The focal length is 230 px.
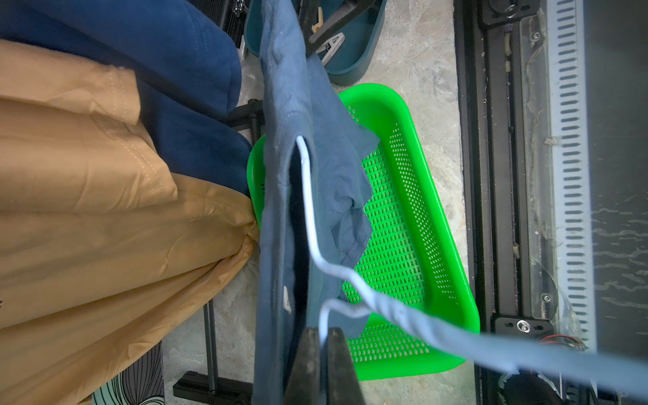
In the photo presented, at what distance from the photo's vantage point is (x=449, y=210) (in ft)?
1.232

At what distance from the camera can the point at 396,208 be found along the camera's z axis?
39.9 cm

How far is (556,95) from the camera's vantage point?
325mm

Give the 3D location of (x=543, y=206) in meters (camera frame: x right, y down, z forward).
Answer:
(0.325, -0.001, 0.330)

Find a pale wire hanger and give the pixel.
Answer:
(309, 210)

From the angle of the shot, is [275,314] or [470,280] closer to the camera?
[275,314]

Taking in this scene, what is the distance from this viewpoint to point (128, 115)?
159mm

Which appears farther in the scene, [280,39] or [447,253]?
[447,253]

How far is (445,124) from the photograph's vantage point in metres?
0.376

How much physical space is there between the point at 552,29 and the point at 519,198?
23.0 centimetres

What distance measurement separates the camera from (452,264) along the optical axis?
290 mm

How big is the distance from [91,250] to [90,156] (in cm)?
9.6

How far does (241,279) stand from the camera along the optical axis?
0.505 metres

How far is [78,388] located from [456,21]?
714mm

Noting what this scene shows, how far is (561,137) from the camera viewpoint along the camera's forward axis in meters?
0.323

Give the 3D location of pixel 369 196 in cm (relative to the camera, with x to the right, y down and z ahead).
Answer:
(8.6, -1.8, 39.9)

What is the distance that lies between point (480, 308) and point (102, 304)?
0.519m

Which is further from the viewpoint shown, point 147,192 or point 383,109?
point 383,109
